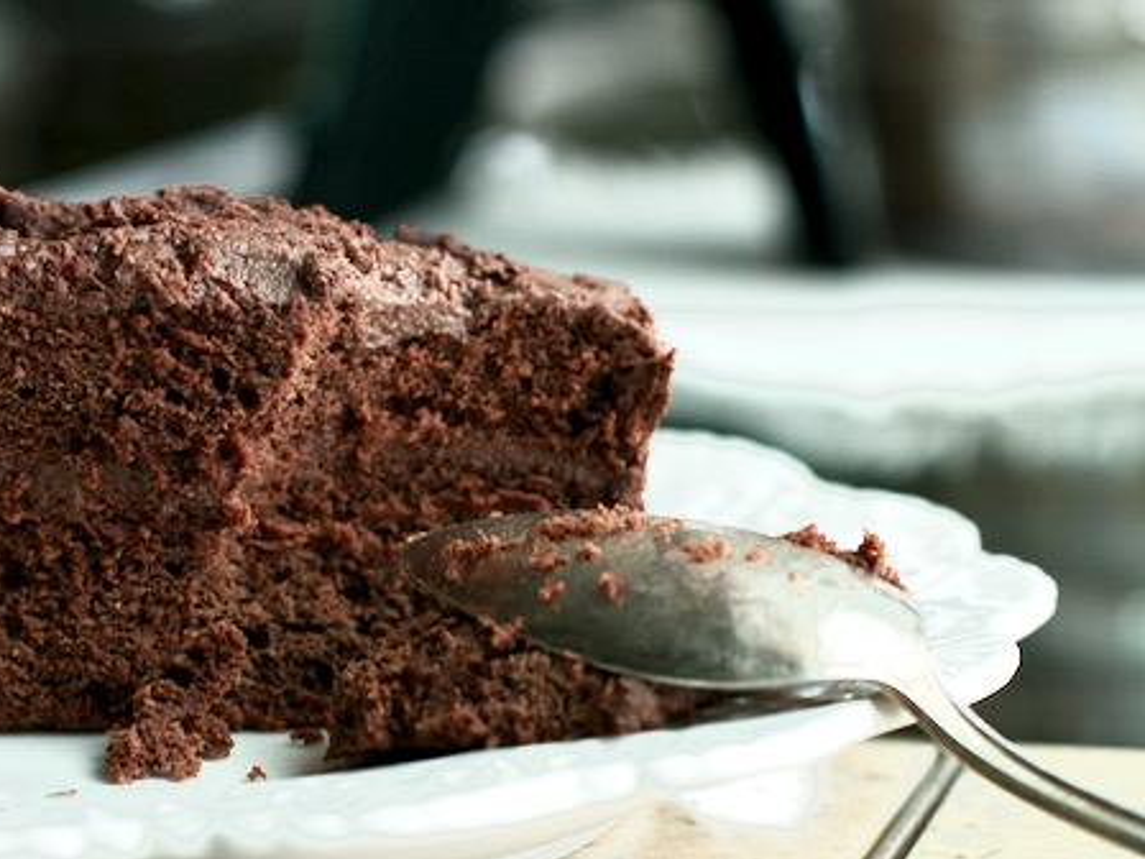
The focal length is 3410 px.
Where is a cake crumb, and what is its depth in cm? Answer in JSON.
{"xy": [854, 556], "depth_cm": 35.1}
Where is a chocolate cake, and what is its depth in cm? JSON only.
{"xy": [77, 448], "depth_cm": 37.5}
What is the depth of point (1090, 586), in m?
0.468
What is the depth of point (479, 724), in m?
0.332
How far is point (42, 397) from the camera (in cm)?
37.3
